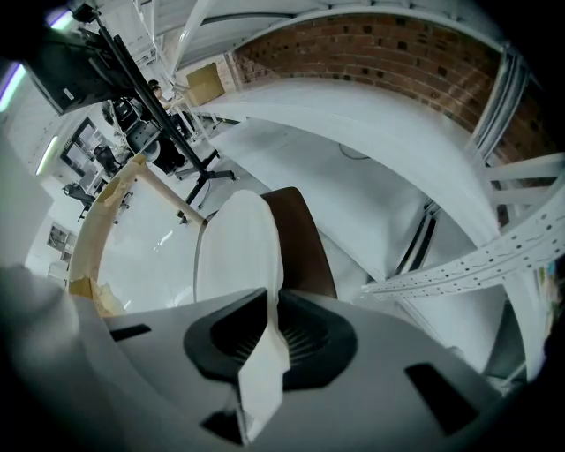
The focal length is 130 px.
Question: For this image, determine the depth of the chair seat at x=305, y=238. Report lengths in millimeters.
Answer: 310

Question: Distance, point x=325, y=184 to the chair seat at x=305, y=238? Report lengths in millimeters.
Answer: 481

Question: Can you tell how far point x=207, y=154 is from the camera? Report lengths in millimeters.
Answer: 1518

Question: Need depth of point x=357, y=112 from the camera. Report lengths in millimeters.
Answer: 214

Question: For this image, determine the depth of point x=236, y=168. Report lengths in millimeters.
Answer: 1195

